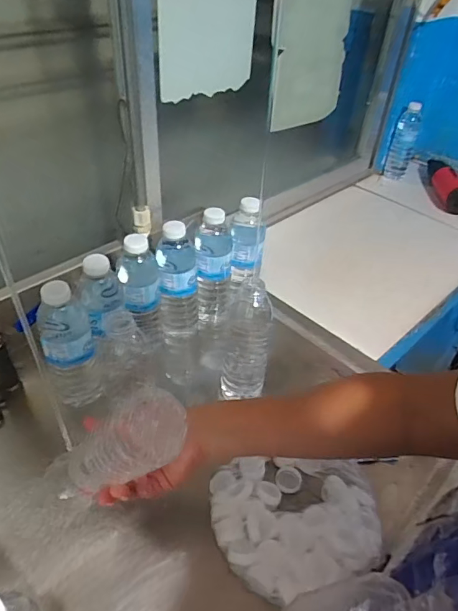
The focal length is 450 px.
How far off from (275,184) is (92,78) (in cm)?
57.8

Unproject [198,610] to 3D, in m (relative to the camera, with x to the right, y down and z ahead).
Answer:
(-0.032, 0.320, 0.475)

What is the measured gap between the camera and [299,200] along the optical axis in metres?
1.130

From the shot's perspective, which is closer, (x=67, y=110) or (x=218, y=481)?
(x=218, y=481)

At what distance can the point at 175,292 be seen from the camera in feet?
2.175

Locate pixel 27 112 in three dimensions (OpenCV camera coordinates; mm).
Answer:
(-361, -345, 811)

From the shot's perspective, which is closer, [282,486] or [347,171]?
[282,486]

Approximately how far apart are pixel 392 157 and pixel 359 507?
1.054 m

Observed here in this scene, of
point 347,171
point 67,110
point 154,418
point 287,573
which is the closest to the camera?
point 154,418

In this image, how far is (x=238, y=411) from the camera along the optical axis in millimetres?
464

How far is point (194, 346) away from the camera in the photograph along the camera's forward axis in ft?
2.475

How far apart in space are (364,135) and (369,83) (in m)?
0.157

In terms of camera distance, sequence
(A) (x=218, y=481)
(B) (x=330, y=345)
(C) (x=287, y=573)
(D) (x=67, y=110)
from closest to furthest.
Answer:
(C) (x=287, y=573) → (A) (x=218, y=481) → (B) (x=330, y=345) → (D) (x=67, y=110)

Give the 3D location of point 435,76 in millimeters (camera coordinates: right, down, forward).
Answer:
(547, -606, 1199)

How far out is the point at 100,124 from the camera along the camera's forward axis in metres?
0.902

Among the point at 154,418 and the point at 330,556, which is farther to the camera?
the point at 330,556

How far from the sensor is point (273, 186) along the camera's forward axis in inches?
50.31

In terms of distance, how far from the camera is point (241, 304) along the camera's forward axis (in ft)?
2.482

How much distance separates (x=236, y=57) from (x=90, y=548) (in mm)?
906

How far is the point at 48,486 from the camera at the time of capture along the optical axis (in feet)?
1.806

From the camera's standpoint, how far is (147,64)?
2.167 ft

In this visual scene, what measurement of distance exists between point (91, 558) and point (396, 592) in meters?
0.351

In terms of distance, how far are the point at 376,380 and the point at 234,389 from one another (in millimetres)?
242
